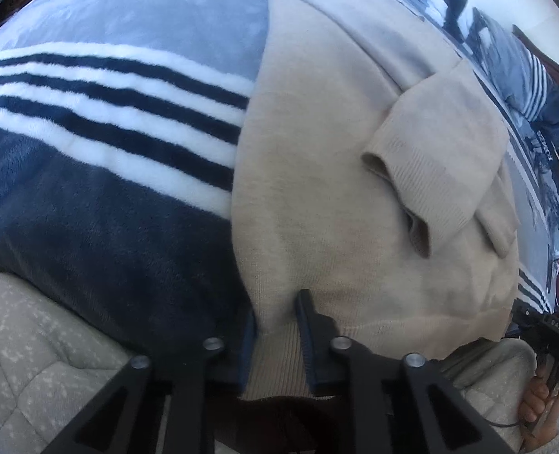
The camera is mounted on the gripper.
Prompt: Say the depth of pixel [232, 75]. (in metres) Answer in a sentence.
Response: The distance from the camera to pixel [232, 75] is 0.122 metres.

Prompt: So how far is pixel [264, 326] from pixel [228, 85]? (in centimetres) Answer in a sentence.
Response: The estimated distance from pixel [228, 85] to pixel [264, 326] is 12.9 centimetres.

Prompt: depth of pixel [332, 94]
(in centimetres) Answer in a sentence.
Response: The distance between the lens and pixel [332, 94] is 13.3 centimetres.

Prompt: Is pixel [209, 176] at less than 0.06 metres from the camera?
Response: No.

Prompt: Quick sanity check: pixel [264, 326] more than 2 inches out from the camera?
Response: Yes.

